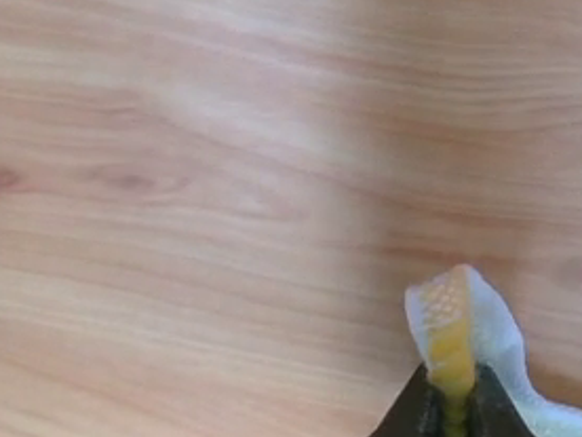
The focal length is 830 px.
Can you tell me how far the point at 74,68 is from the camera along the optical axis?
0.431 ft

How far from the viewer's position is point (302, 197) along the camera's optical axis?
0.442 feet

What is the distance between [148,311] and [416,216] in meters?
0.051

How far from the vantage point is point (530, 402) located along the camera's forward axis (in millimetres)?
146

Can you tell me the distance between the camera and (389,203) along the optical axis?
0.435 ft

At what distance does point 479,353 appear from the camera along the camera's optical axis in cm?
14.2

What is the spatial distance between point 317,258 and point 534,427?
53 millimetres

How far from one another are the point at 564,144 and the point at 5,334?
0.103 m

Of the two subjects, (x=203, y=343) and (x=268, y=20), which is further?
(x=203, y=343)

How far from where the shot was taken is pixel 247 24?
124 mm

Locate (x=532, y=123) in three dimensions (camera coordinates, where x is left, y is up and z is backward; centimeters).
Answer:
(-3.7, 1.5, -12.2)

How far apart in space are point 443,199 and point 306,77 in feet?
0.093

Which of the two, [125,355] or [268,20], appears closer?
[268,20]

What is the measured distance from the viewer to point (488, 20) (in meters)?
0.116

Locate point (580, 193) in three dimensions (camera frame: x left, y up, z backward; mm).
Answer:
(-46, 4, -126)

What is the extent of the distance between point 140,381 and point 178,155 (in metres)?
0.047

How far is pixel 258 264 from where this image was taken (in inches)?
5.59

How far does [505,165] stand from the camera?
0.126 metres

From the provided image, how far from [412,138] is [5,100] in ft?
0.202

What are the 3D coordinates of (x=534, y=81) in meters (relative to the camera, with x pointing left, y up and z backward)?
(-0.036, 0.020, -0.119)
